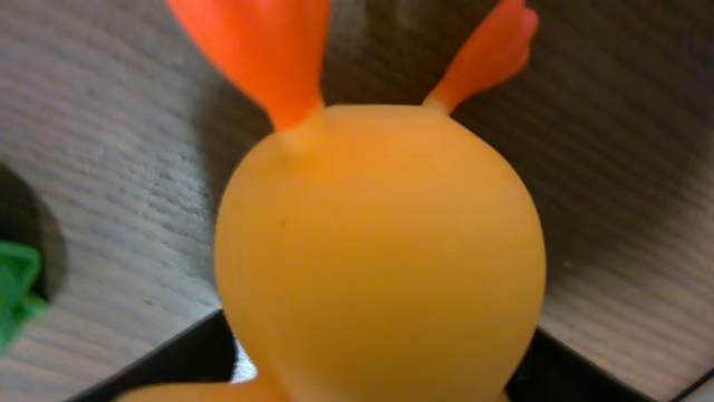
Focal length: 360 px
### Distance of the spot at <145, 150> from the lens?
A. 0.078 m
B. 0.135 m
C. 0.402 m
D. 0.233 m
A

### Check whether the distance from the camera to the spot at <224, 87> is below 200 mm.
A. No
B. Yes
B

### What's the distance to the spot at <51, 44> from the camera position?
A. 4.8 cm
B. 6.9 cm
B

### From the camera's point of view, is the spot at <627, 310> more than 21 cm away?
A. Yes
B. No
B

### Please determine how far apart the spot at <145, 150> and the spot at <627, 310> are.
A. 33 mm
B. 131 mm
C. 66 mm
B

